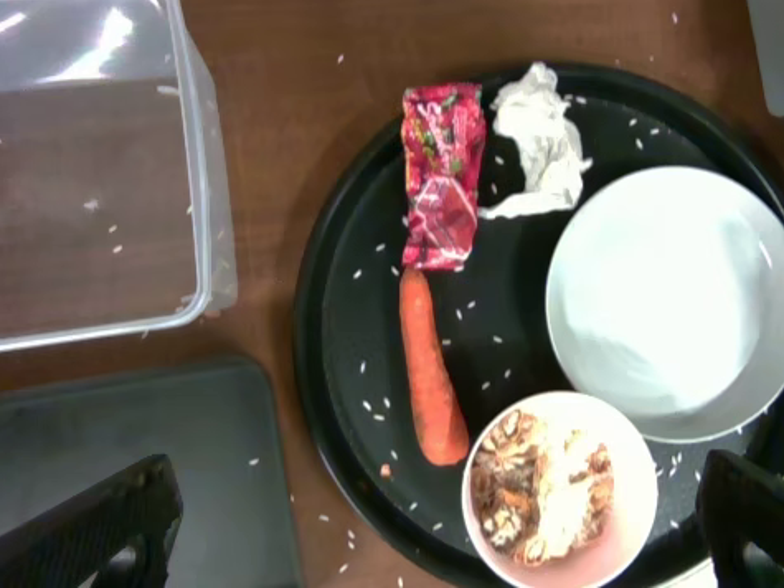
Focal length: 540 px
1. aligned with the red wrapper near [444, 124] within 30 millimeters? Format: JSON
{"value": true}
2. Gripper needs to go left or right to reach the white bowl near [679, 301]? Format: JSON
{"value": "right"}
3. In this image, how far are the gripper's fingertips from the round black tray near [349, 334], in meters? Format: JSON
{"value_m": 0.273}
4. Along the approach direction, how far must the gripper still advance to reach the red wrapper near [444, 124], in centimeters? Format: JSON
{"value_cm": 30.0}
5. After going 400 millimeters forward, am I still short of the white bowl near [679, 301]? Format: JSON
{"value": false}
